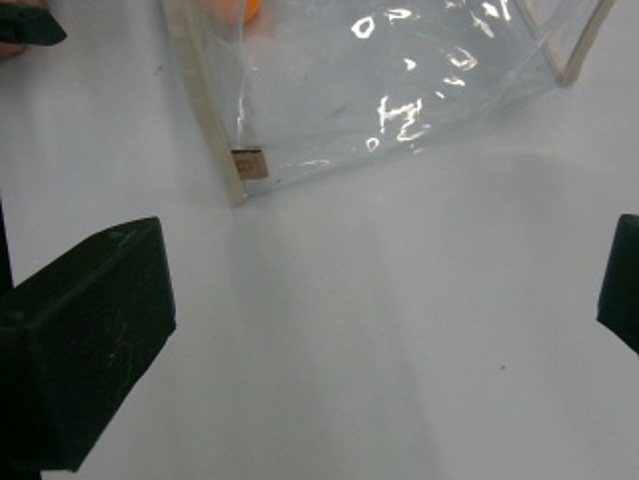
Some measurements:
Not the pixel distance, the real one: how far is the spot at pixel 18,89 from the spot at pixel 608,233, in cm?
42.8 cm
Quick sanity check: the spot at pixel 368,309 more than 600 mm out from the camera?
No
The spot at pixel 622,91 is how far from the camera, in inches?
10.9 in
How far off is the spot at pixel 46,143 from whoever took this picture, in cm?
32.7 cm
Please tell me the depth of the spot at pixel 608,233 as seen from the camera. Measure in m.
0.261 m
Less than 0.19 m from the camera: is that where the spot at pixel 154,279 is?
Yes
